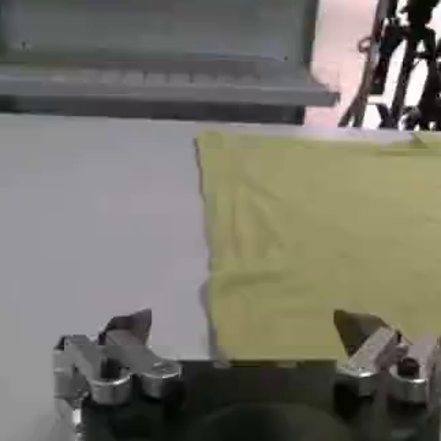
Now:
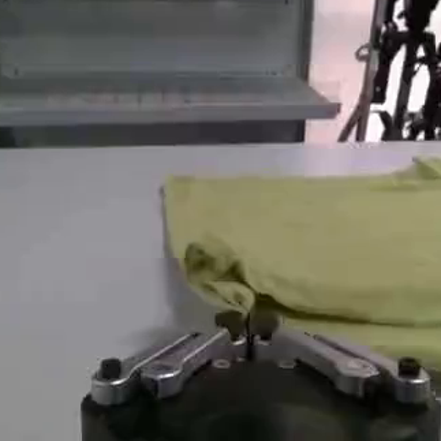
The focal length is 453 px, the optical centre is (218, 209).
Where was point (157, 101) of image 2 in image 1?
[163, 81]
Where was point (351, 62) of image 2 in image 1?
[353, 53]
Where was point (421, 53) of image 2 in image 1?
[421, 49]
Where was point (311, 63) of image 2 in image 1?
[314, 53]
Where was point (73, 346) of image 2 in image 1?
[97, 280]
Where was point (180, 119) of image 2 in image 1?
[185, 99]
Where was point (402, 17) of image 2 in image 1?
[404, 11]
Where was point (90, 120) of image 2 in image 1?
[97, 95]
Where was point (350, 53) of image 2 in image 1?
[352, 45]
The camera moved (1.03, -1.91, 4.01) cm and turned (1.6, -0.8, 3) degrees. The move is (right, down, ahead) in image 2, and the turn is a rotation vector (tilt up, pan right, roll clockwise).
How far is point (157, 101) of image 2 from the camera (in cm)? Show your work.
Match in image 1: (163, 81)
Lens distortion: small
Corrected for the turn = (163, 81) rotated by (-1.6, 0.8, -3) degrees = (164, 98)
Parallax in x = 164 − 157 = 7 px, too small to triangulate
Depth by eye ≈ 107.2 cm
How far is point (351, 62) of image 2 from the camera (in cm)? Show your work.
Match in image 1: (353, 53)
Lens distortion: small
Corrected for the turn = (353, 53) rotated by (-1.6, 0.8, -3) degrees = (351, 59)
Parallax in y = 59 − 62 = -3 px, too small to triangulate
Depth by eye ≈ 142.5 cm
